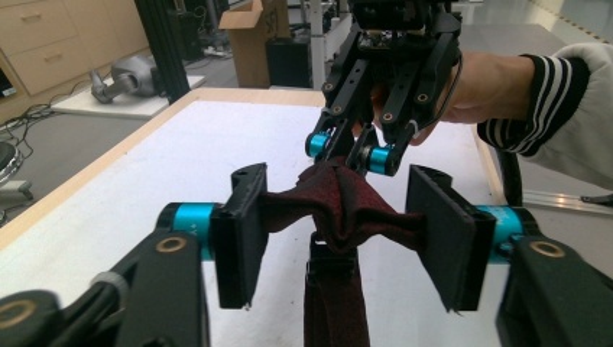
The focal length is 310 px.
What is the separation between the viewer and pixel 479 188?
0.367 meters

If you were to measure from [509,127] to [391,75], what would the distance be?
0.138m

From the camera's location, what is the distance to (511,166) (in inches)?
12.39

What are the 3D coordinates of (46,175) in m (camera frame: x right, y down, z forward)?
(-1.348, 0.013, 1.614)

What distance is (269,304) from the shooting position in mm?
264

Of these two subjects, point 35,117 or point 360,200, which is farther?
point 35,117

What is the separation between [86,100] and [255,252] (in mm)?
2818

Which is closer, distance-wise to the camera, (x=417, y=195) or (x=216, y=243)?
(x=216, y=243)

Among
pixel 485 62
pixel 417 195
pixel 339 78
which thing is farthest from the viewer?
pixel 485 62

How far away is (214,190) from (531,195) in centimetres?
129.8

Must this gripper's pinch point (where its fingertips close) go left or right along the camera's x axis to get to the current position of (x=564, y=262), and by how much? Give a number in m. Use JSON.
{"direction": "right", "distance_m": 0.041}

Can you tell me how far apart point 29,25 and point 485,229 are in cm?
311.3

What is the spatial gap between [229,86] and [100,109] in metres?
0.904

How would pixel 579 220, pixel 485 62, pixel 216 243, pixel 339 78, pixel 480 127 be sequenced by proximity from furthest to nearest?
pixel 579 220, pixel 480 127, pixel 485 62, pixel 339 78, pixel 216 243

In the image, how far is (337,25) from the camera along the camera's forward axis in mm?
2374

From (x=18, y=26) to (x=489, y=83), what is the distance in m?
3.009

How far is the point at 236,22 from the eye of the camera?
2.044m

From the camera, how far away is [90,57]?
2633mm

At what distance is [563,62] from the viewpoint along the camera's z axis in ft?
0.793

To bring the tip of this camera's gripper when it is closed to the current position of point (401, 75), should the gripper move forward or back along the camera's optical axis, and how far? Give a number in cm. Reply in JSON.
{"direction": "forward", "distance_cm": 7.8}

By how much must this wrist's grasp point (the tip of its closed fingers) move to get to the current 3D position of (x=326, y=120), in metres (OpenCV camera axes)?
(0.002, -0.040, 0.081)

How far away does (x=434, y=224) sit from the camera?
0.086 m

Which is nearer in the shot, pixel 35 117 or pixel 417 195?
pixel 417 195

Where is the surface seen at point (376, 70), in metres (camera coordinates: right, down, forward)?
(0.046, -0.068, 0.208)

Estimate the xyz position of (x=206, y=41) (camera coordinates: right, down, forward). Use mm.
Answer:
(-1034, -1356, 3209)

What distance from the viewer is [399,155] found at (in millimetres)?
175

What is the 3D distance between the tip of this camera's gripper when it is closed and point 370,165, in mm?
68
